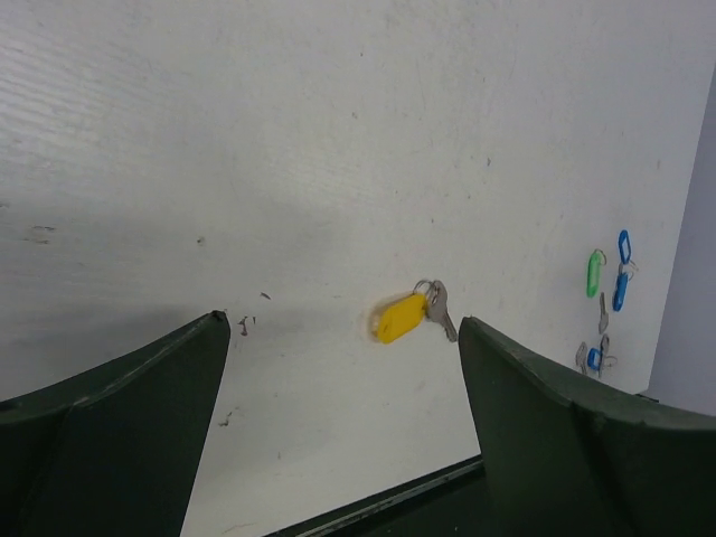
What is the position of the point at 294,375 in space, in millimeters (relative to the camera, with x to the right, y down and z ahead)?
(-30, 50, 215)

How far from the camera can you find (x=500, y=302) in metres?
0.337

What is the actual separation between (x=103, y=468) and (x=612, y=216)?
517 millimetres

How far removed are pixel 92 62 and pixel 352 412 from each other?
19.9cm

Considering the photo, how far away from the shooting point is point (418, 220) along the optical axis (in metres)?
0.258

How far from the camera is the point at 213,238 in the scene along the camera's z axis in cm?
17.6

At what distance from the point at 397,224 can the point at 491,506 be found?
0.285m

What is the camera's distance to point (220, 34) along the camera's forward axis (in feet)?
0.540

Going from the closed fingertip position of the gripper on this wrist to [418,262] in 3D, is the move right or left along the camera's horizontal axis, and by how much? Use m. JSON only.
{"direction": "right", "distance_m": 0.043}

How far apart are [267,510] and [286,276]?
0.387 feet

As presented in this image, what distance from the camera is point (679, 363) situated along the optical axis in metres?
0.707

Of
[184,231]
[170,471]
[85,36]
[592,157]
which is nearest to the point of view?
[170,471]

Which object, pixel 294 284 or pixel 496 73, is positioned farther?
pixel 496 73

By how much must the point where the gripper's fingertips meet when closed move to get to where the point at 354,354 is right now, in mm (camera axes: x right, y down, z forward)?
(4, 27, 90)

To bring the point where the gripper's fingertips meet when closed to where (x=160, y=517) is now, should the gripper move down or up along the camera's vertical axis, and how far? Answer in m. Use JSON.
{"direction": "down", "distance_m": 0.039}

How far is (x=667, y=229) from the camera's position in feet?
2.053

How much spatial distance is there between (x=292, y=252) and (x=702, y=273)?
0.759 m

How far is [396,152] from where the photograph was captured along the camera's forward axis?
23.7 centimetres

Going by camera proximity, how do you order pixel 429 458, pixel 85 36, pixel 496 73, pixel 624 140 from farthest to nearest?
pixel 624 140 → pixel 429 458 → pixel 496 73 → pixel 85 36

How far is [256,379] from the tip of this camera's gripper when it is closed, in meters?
0.072

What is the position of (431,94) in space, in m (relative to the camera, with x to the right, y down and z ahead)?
(0.043, -0.101, 0.248)

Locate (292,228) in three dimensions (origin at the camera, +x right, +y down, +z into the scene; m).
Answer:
(-0.029, -0.020, 0.200)

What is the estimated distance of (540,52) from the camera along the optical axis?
0.318 m

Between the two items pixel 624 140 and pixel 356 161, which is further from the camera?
pixel 624 140

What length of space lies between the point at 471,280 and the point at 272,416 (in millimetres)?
166

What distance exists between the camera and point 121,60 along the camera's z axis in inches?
5.68

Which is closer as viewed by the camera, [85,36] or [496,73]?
[85,36]
